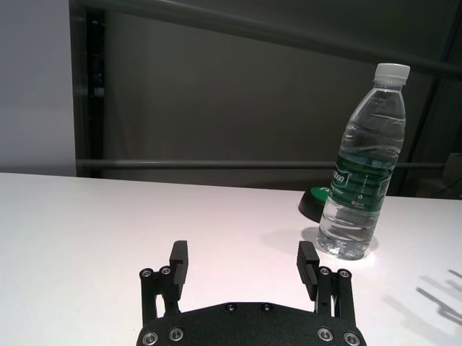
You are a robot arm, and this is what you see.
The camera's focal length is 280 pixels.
Measure the width of the bottle at <364, 174> from the image. Use centimetres. Answer in JSON.
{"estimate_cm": 5.7}

What's the real length of the bottle at <364, 174>, longest dimension in centimetres? Answer in JSON.
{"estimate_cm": 20.9}

Depth estimate for the bottle at <364, 174>, please. Use centimetres. Answer in JSON.
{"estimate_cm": 29.1}

